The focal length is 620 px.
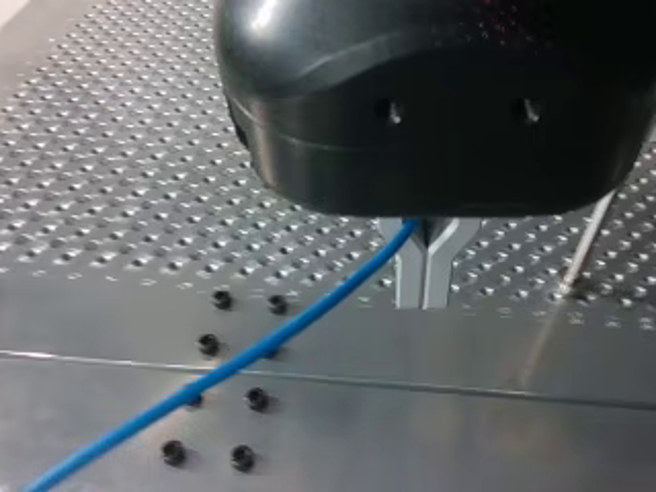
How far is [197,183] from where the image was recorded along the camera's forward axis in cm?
41.9

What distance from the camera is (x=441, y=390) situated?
1.002 feet

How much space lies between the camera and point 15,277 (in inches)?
13.99

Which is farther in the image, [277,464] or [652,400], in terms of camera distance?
[652,400]

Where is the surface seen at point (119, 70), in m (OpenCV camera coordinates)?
(-0.166, -0.140, 0.520)

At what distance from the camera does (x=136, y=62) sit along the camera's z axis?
531 millimetres

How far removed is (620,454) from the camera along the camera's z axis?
281mm

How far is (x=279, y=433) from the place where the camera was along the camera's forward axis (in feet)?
0.94

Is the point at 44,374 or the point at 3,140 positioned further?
the point at 3,140

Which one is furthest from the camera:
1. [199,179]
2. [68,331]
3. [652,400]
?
[199,179]

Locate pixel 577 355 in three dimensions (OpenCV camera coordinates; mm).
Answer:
(132, 58, 322)

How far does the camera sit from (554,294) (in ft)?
1.16

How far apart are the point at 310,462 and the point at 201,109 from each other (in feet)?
0.98

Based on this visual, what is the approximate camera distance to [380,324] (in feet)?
1.10

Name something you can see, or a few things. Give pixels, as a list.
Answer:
- blue cable [242,359]

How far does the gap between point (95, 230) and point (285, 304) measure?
129 mm

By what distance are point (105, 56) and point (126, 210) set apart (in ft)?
0.66

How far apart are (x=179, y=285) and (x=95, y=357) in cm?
5.8
